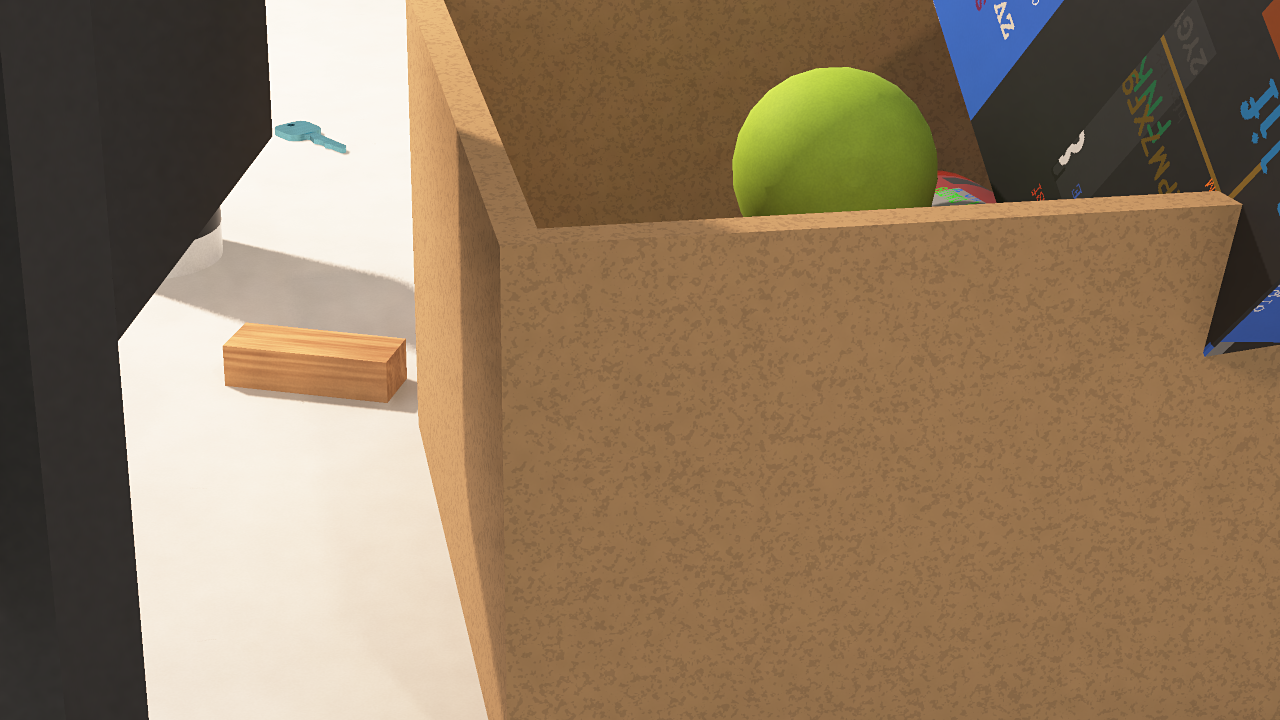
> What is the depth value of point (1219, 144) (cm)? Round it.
~68 cm
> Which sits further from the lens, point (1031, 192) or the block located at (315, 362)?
the block located at (315, 362)
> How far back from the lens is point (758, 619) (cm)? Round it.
~70 cm
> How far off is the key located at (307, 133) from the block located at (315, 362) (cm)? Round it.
~32 cm
